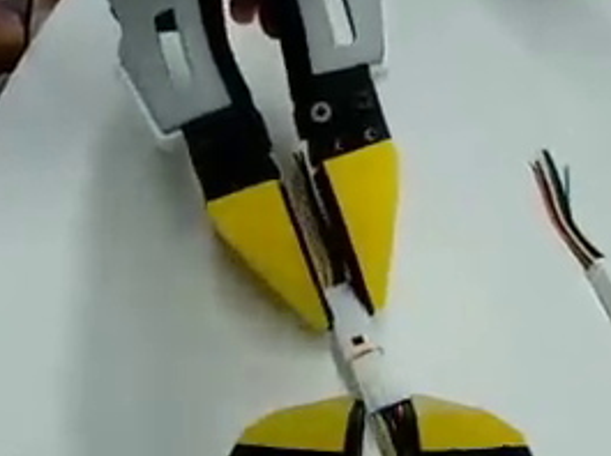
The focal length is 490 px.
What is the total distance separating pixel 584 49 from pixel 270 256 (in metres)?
0.306

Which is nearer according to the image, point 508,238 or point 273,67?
point 508,238

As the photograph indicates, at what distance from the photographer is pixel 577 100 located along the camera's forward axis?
0.252 metres

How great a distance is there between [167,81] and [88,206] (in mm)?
88

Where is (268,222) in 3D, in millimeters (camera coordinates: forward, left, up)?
(132, 10, 1)

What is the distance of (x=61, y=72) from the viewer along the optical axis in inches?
10.29

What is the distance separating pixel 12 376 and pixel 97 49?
21.8 cm

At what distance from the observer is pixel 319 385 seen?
5.67 inches

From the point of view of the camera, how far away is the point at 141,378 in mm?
144

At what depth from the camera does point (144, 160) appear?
0.210 meters

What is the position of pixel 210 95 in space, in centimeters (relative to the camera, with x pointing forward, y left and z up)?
(12.9, 2.7, 3.6)

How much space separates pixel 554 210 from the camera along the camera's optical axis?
191 mm

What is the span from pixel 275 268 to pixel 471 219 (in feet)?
0.306

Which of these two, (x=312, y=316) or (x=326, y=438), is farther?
(x=312, y=316)

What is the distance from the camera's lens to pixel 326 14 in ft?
0.417

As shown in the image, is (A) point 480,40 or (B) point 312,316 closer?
(B) point 312,316

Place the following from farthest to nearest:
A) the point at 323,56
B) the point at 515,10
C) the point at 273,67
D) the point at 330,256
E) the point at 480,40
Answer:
1. the point at 515,10
2. the point at 480,40
3. the point at 273,67
4. the point at 330,256
5. the point at 323,56

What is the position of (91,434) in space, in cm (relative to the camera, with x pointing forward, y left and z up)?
(13.0, 6.7, -6.4)

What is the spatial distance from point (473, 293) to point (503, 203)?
0.051 meters

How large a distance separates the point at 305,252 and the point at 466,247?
0.074 meters

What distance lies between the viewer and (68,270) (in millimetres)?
170

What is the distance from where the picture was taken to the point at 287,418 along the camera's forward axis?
0.332ft

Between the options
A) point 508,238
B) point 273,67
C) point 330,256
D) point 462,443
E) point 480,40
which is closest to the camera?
point 462,443
